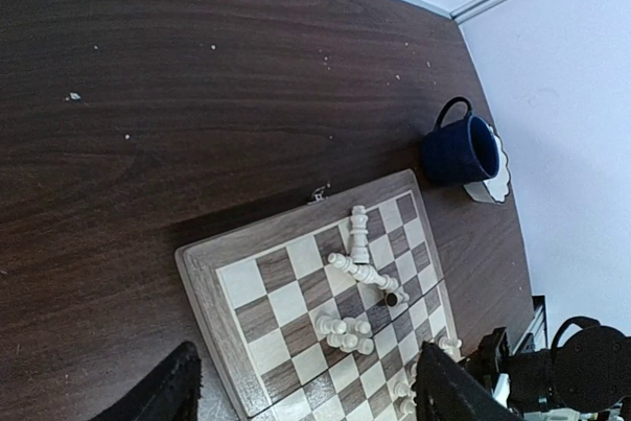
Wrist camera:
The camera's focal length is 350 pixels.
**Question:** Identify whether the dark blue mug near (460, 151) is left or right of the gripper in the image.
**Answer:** right

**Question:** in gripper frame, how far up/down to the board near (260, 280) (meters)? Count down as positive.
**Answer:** +0.093

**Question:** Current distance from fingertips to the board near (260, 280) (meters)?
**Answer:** 0.178

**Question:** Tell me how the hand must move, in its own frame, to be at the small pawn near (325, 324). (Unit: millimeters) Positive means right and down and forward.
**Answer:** (+14, +142, +145)

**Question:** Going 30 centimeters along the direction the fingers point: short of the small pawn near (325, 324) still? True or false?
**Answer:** false

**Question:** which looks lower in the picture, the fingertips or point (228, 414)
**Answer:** point (228, 414)

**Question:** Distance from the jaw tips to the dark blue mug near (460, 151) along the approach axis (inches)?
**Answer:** 13.1

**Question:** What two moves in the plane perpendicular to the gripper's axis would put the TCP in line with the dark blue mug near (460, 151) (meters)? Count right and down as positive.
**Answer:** (+0.189, +0.051)

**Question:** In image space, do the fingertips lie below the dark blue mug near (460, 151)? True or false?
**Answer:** true

